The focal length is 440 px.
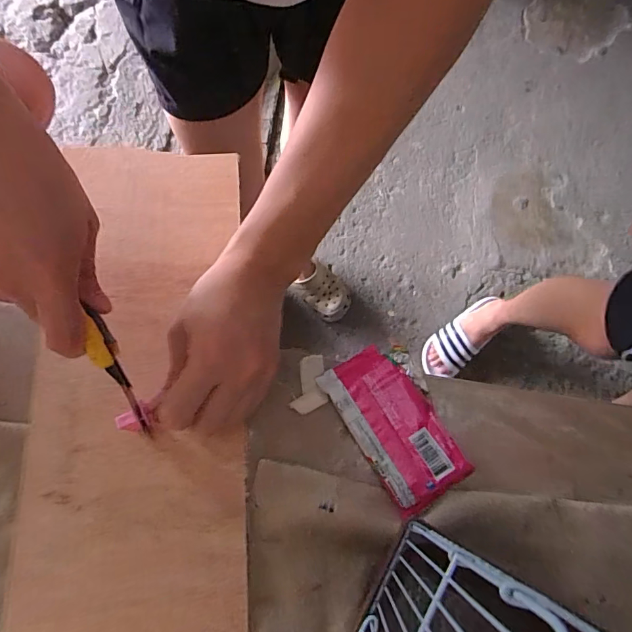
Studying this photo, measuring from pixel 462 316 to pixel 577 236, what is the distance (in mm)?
443

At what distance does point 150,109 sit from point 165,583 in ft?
4.515

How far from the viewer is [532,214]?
1235 mm

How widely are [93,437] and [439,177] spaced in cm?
121.3

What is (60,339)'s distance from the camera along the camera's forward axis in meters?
0.257

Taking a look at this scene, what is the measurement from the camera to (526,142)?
4.337ft

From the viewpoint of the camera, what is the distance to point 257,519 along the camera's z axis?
0.301m

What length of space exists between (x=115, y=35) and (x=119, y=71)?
0.141 metres

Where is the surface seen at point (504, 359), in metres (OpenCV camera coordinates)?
(0.517, 0.118, 1.204)

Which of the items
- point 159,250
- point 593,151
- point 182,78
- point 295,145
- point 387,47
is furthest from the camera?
point 593,151

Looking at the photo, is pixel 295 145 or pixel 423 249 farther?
pixel 423 249

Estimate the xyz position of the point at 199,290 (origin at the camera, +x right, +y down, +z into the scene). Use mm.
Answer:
(-81, -18, 304)

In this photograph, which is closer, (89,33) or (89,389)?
(89,389)

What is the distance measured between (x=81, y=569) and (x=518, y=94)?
1568 millimetres

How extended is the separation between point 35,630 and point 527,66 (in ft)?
5.487

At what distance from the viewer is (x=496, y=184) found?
1268 mm

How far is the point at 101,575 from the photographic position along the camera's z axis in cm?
28.1

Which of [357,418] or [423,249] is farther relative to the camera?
[423,249]

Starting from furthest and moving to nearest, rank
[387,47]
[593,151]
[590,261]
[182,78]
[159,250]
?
[593,151] > [590,261] > [182,78] > [159,250] > [387,47]

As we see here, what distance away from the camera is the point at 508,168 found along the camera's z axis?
4.233ft

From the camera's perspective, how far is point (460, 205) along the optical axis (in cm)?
124.9

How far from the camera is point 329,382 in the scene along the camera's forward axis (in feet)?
1.069

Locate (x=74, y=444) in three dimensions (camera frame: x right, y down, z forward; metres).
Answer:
(-0.168, 0.090, 0.306)
